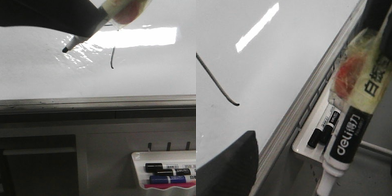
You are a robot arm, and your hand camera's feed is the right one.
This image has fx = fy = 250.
Question: I need to line up with the marker @ (350, 135). How far sideways? Tell me briefly.
Answer: Roughly 0.6 in right.

Question: How deep is the marker @ (350, 135) relative to the fingertips, in the gripper's pointing direction? Tell me briefly.
Answer: Roughly 0.6 in.

